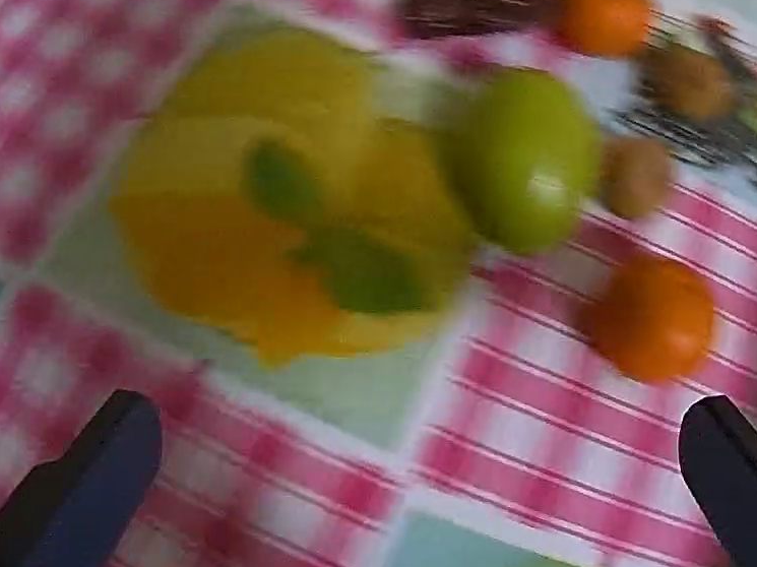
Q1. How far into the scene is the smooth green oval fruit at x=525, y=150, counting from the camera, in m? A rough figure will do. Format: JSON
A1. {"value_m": 0.16}

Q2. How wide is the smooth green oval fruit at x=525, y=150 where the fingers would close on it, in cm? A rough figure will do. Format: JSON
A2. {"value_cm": 4}

